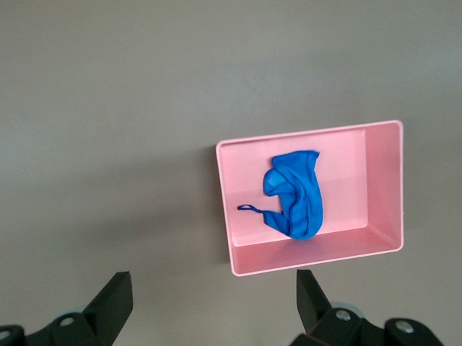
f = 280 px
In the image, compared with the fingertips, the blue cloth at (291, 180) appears higher.
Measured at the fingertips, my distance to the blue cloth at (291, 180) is 41.2 centimeters.
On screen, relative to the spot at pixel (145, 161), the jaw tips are lower.
